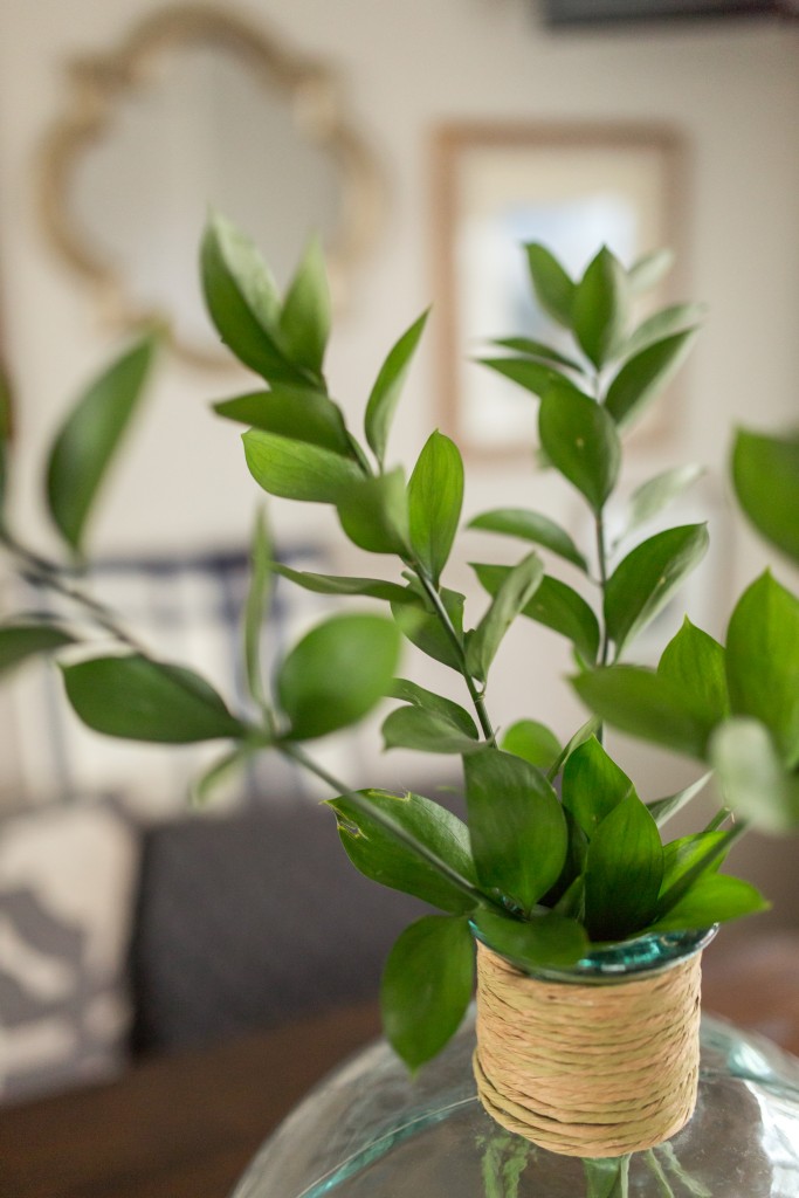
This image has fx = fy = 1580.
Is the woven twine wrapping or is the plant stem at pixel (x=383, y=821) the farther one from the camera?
the woven twine wrapping

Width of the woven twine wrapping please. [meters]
0.072 m

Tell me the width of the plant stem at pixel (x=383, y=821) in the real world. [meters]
0.004 m

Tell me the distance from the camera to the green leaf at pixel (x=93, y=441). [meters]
0.490 m

